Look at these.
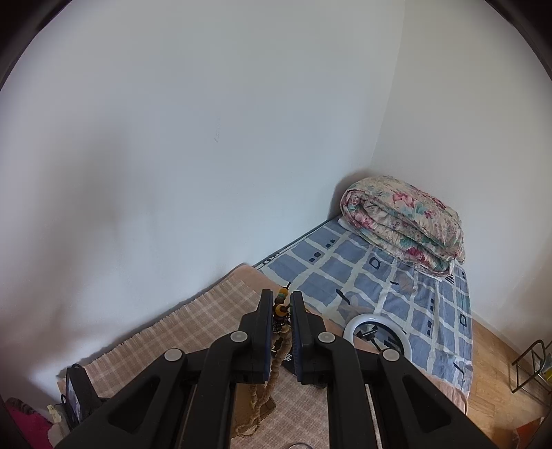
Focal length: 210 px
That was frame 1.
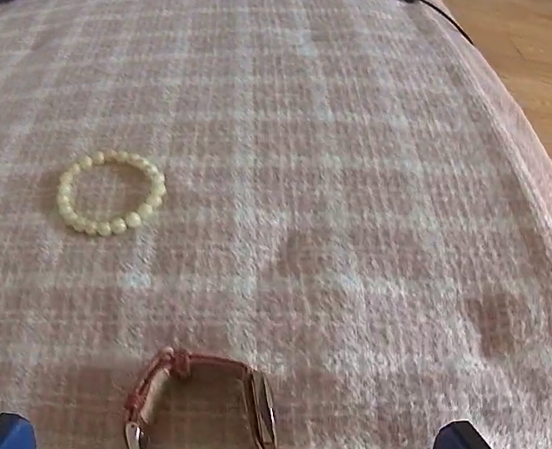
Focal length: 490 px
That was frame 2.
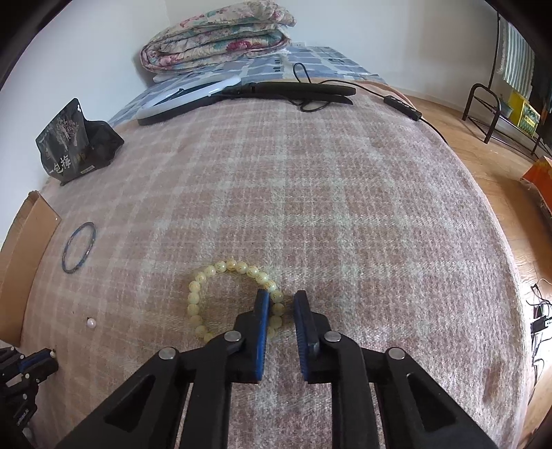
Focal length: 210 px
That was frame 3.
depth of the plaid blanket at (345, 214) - 15.1 centimeters
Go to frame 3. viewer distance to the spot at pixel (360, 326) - 10.9 centimeters
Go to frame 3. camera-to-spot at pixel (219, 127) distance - 25.0 centimeters
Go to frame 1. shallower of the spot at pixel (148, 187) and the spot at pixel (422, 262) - The spot at pixel (148, 187)
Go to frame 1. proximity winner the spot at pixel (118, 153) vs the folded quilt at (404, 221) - The spot at pixel (118, 153)
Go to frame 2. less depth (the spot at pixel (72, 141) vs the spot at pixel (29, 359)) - The spot at pixel (29, 359)
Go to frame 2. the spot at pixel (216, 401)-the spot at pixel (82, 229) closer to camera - The spot at pixel (216, 401)
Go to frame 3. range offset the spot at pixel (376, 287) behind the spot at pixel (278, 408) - 3.1 centimeters
